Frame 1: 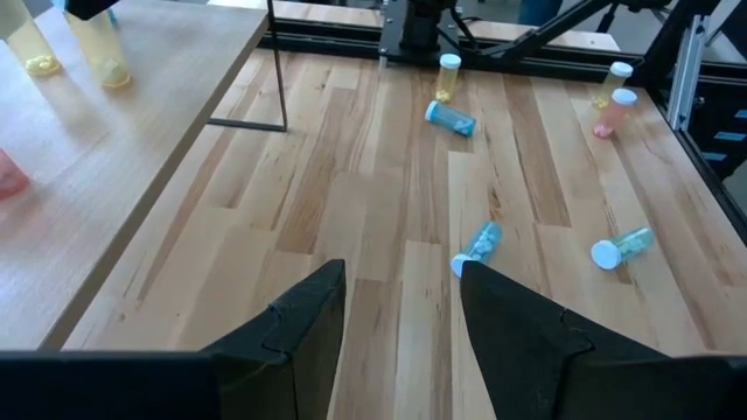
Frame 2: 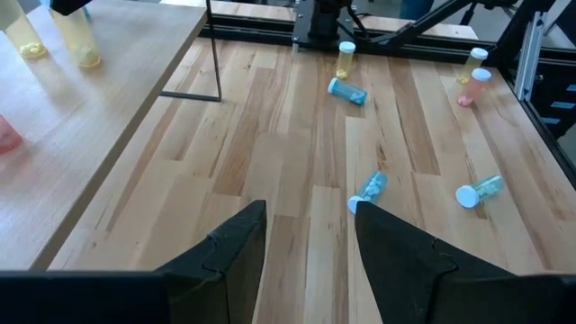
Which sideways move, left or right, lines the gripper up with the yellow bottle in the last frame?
left
